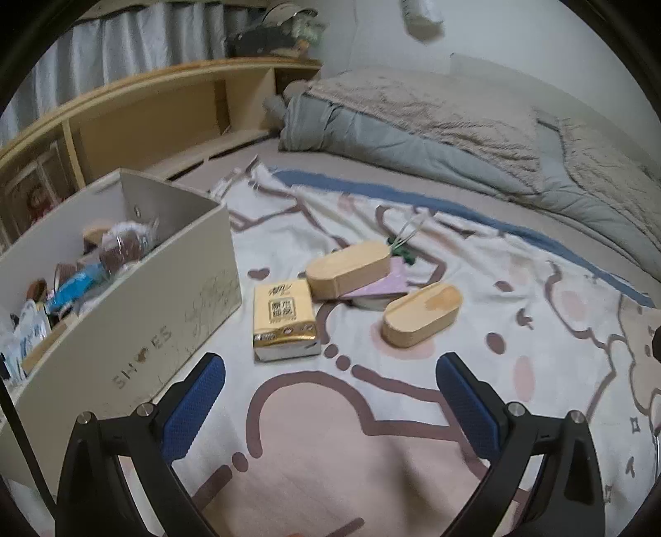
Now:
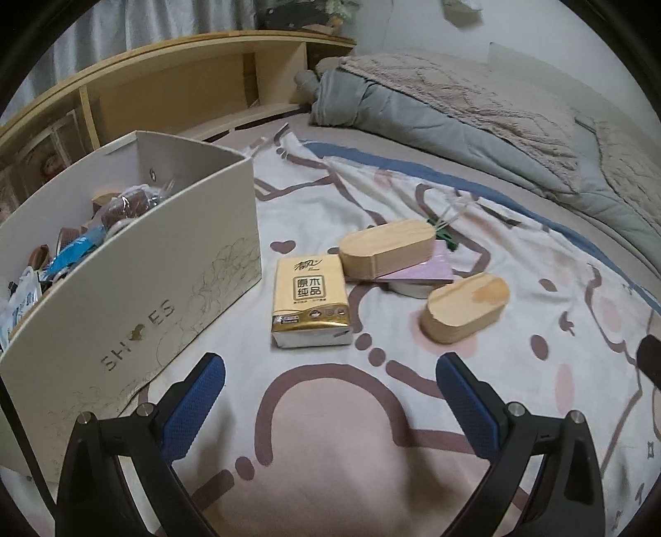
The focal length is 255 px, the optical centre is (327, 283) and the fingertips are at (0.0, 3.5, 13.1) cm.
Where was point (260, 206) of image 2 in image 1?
[236, 238]
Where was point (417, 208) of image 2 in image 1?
[378, 228]
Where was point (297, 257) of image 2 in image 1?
[271, 283]
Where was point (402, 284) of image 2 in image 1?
[363, 299]
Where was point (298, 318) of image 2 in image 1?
[274, 335]
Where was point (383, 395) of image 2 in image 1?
[350, 394]
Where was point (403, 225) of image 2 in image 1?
[362, 247]
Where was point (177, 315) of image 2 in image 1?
[173, 339]
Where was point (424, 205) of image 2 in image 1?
[384, 225]
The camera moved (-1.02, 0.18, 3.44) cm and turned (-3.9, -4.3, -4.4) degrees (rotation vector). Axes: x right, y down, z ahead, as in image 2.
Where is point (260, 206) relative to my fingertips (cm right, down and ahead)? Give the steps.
Same point in image 1: (236, 238)
Lens distortion: small
Without the rotation = (236, 238) rotated by (3.9, 4.3, 4.4) degrees = (260, 215)
Disparity in y = 215 - 206 = 9 px, too small to triangulate
Estimated depth ≈ 29.9 cm
Right of the camera ≈ -8.4 cm
Down from the camera ≈ -9.5 cm
Offset = (right, down, depth) - fingertips = (-8.4, -9.5, 29.9) - (0.0, 3.5, 13.1) = (-8.4, -13.0, 16.8) cm
Between the fingers? no
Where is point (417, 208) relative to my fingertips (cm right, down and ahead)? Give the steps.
Same point in image 1: (378, 228)
Lens distortion: too large to triangulate
Estimated depth ≈ 28.0 cm
Right of the camera ≈ 10.6 cm
Down from the camera ≈ -8.9 cm
Offset = (right, down, depth) - fingertips = (10.6, -8.9, 28.0) - (0.0, 3.5, 13.1) = (10.6, -12.4, 14.9) cm
Between the fingers? no
